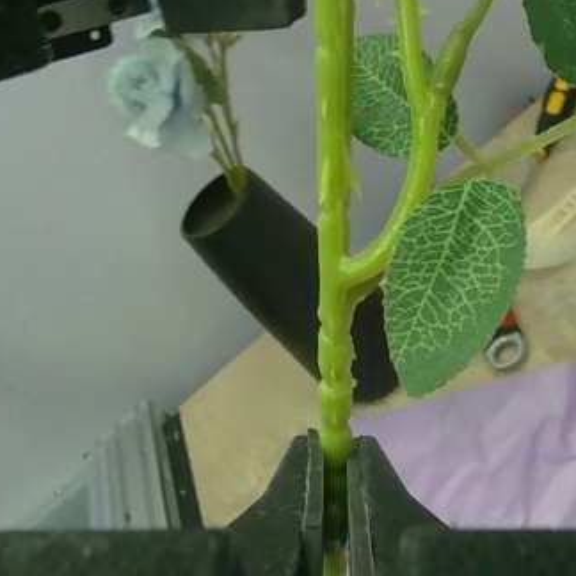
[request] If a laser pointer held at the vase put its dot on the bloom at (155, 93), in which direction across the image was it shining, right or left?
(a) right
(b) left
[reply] (b)
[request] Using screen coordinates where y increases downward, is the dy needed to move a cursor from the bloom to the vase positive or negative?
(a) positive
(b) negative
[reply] (a)
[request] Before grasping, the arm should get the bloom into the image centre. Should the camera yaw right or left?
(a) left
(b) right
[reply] (a)
